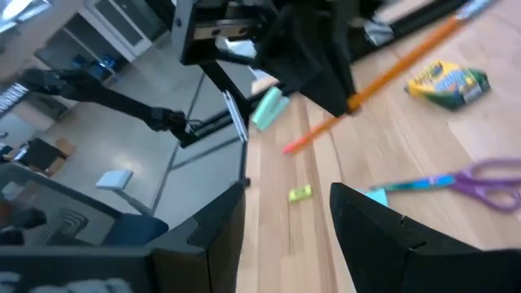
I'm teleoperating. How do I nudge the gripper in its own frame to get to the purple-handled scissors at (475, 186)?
right: 27.8 centimetres, down: 11.7 centimetres and forward: 21.7 centimetres

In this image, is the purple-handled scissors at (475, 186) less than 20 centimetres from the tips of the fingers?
no

